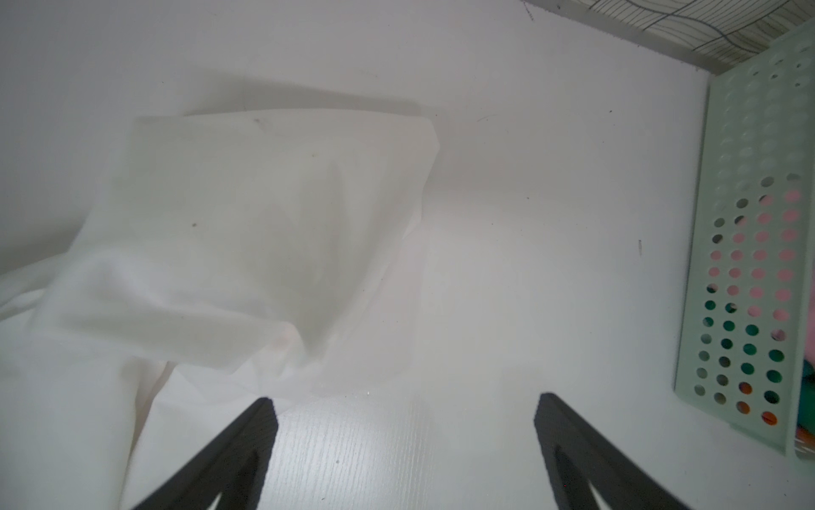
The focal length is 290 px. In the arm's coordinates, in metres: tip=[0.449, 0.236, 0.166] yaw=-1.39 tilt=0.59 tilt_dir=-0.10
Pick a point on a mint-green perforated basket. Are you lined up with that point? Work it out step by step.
Mint-green perforated basket: pixel (741, 177)
Spot straight below the gripper: (372, 334)
Gap right in the picture ≈ 0.328 m
Gap up in the picture ≈ 0.132 m
Picture right, in the arm's axes = (cos(yaw), sin(yaw)) = (cos(-1.39), sin(-1.39)) = (0.180, -0.984)
Picture up, in the arm's axes = (-sin(yaw), cos(yaw)) = (0.984, 0.180)
Move = gap right · picture right + gap up · picture up = 0.328 · (0.180, -0.984) + 0.132 · (0.984, 0.180) = (0.189, -0.299) m
Target = tip + move = (0.449, 0.236) + (0.189, -0.299) = (0.638, -0.063) m
Distance to move = √(0.189² + (-0.299)²) = 0.354 m
Lined up (within 0.02 m)? 0.354 ≥ 0.02, so no
